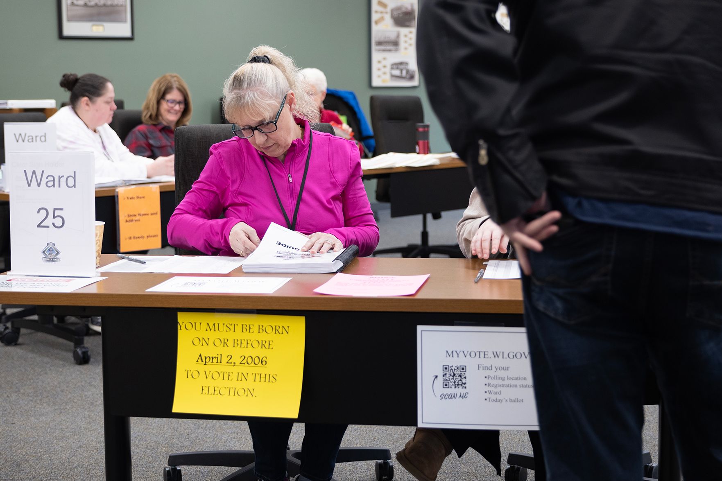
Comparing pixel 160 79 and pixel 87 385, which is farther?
pixel 160 79

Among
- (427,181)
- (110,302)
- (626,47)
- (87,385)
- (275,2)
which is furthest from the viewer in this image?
(275,2)

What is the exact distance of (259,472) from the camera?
191cm

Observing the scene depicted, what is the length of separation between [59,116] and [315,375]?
2689 mm

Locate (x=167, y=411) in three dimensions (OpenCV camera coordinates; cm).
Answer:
(-39, 34, 166)

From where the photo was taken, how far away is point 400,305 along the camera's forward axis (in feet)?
4.80

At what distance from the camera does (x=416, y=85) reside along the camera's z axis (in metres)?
7.65

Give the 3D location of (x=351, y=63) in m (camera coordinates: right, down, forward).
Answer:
(-0.08, -1.57, 7.20)

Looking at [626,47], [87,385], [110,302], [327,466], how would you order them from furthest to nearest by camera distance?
1. [87,385]
2. [327,466]
3. [110,302]
4. [626,47]

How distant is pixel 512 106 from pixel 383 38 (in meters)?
6.62

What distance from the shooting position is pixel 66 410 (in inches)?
107

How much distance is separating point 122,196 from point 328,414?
1.67 meters

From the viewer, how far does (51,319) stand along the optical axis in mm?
3600

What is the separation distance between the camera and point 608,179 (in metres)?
0.86

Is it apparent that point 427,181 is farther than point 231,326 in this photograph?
Yes

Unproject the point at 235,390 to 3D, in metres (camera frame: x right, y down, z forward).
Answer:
(-0.24, 0.29, 1.58)

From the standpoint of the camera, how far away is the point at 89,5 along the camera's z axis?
5.92 metres

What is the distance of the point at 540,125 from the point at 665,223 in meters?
0.18

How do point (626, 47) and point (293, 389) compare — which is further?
point (293, 389)

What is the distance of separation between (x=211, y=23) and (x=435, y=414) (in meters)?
5.53

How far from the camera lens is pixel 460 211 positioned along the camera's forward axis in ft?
20.0

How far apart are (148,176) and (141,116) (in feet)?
4.90

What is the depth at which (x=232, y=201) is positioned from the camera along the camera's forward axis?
81.7 inches
